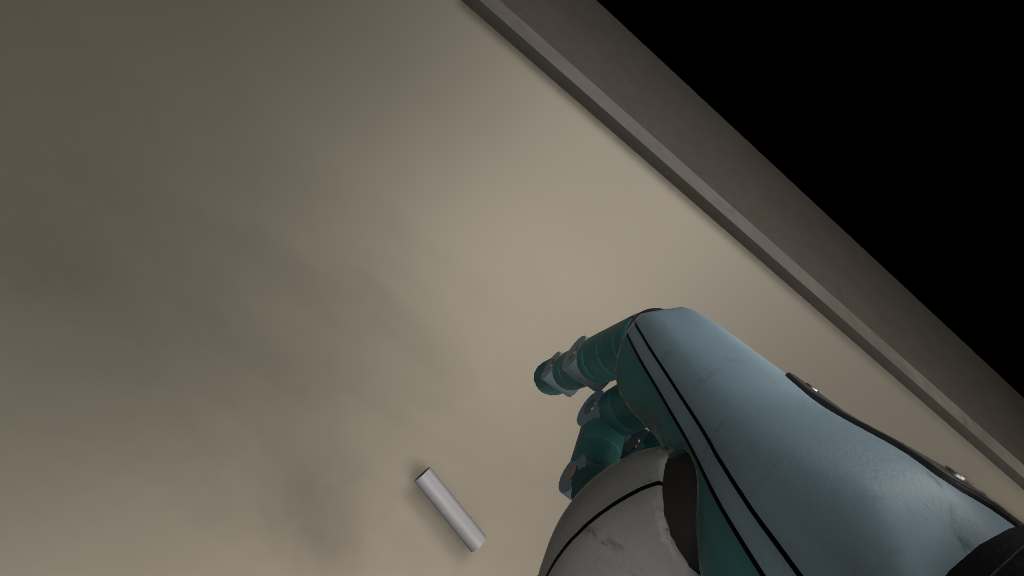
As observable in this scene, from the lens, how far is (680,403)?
0.100m

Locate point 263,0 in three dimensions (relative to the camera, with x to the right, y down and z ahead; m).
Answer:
(-0.188, -0.217, 0.360)

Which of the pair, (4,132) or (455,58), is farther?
(455,58)

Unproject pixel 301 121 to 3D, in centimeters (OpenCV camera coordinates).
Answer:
(-14.1, -11.2, 31.9)

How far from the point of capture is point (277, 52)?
0.340 metres

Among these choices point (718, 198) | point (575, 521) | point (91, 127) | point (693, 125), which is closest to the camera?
point (575, 521)

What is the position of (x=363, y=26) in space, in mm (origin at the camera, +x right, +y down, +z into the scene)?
(-129, -227, 414)

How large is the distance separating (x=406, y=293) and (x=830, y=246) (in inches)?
168.48

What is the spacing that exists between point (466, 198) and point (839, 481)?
330 mm

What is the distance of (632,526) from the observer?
8.8cm

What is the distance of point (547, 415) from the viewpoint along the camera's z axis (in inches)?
12.05

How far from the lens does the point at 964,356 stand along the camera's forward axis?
424.9cm

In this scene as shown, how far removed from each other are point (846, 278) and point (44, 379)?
426.2cm

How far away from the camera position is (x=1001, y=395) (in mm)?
4259

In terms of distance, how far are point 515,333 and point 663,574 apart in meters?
0.244

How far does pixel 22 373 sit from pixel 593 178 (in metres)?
0.444

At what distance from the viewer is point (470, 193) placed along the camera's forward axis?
1.238 feet

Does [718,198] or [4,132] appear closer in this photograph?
[4,132]

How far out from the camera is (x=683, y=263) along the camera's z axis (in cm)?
51.3

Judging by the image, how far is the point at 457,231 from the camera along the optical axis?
1.139 feet

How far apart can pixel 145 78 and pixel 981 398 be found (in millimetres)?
5469

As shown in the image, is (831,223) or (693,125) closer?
(693,125)

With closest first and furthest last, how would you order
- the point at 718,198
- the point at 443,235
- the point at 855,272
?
the point at 443,235 → the point at 718,198 → the point at 855,272
